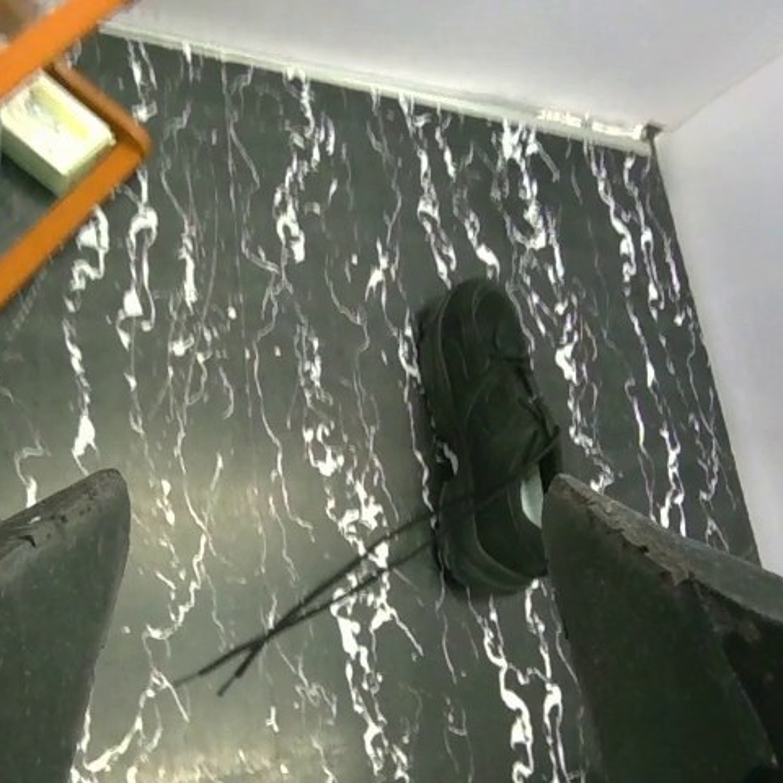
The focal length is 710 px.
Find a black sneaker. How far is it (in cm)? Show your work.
Pixel: (493, 424)
Endpoints: (478, 279), (505, 593)
Span in pixels = √((505 − 478)² + (593 − 279)²) = 315 px
Real span ≈ 27.2 cm
Depth = focal length × real span ÷ span in pixels = 710 × 27.2 ÷ 315 = 61.3 cm
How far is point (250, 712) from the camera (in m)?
0.501
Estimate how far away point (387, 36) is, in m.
0.689
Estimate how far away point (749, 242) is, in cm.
84.0
